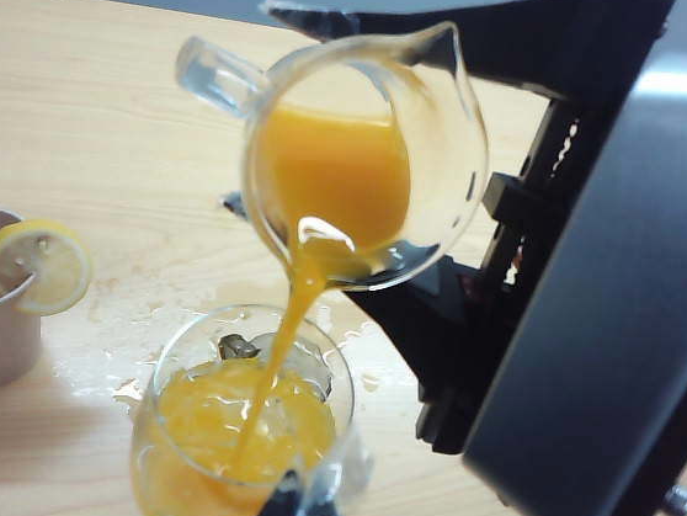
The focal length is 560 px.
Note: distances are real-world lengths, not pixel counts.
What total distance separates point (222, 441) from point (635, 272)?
16.2 cm

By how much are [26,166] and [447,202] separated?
17.58 inches

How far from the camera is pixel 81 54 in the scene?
0.594 metres

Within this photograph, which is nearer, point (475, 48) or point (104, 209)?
point (475, 48)

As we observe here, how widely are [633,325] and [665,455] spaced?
0.021 meters

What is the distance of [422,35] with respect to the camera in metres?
0.131

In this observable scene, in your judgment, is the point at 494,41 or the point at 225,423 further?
the point at 225,423

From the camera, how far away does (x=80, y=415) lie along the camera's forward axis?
13.97 inches

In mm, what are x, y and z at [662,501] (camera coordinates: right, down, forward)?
(47, 36, 81)

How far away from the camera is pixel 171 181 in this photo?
1.671 feet

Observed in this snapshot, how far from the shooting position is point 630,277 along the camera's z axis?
0.230 ft

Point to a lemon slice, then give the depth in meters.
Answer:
(36,265), 0.305 meters

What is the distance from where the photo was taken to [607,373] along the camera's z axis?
73 mm

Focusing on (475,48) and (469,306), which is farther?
(469,306)

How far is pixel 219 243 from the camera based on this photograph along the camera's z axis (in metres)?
0.476

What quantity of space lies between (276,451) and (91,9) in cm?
63.1

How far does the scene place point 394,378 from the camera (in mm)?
432

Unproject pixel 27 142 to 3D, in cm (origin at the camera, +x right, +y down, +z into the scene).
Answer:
(-27.3, -10.0, 49.5)
